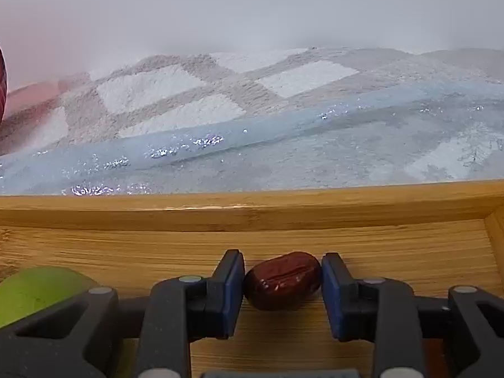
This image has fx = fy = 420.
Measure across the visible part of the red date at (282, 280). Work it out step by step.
Physical size: about 1.9 cm
Edge pixels: (275, 257), (291, 309)
Size in the image = sqrt((291 - 275)^2 + (309 - 257)^2) = 54 px
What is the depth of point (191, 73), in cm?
42.0
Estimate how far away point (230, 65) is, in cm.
43.0
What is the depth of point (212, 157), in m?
0.274
